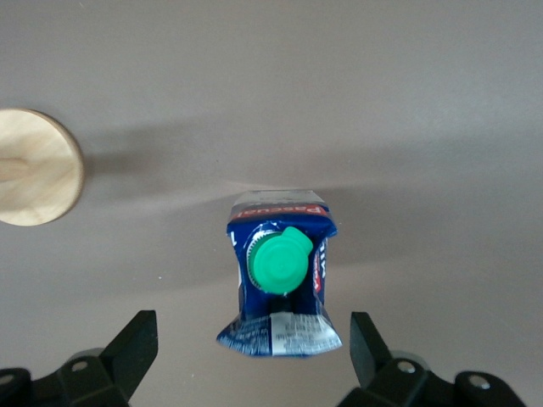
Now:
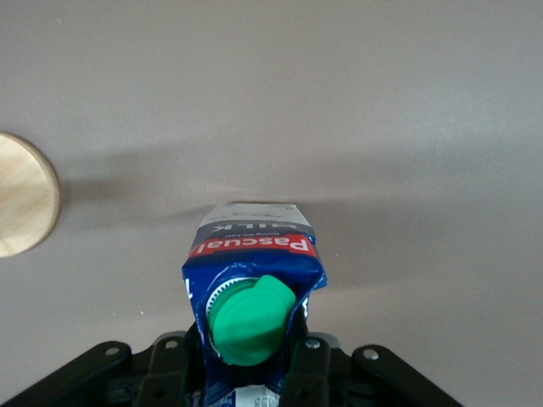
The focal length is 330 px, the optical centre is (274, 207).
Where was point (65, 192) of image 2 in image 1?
[88, 165]
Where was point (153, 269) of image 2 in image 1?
[170, 237]
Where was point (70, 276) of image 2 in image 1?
[94, 244]
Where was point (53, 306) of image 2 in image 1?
[78, 271]
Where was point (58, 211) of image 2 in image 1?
[82, 183]
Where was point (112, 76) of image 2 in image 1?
[130, 57]
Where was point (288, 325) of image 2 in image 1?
moved
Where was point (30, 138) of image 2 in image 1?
[56, 115]
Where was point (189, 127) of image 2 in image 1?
[202, 104]
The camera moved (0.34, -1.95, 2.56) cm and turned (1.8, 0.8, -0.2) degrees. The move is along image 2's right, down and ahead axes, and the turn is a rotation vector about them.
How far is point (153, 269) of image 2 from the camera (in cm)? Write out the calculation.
Same point in image 1: (170, 237)
Lens distortion: small
Without the rotation = (170, 237) rotated by (-1.8, -0.8, 0.2) degrees = (164, 247)
Disparity in y = 247 - 269 = -22 px
Pixels from centre = 247 - 207 = 40 px
Depth = (focal length * move down - pixels from centre * move ahead) / disparity = (330 * (-1.95) - 40 * 2.56) / (-22) = (-643.5 - 102.4) / (-22) = -745.9 / (-22) = 33.9 cm
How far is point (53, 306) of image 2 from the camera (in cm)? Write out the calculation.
Same point in image 1: (78, 271)
Lens distortion: small
Without the rotation = (78, 271) rotated by (-1.8, -0.8, 0.2) degrees = (70, 282)
Disparity in y = 282 - 306 = -24 px
Pixels from centre = 282 - 207 = 75 px
Depth = (focal length * move down - pixels from centre * move ahead) / disparity = (330 * (-1.95) - 75 * 2.56) / (-24) = (-643.5 - 192) / (-24) = -835.5 / (-24) = 34.8 cm
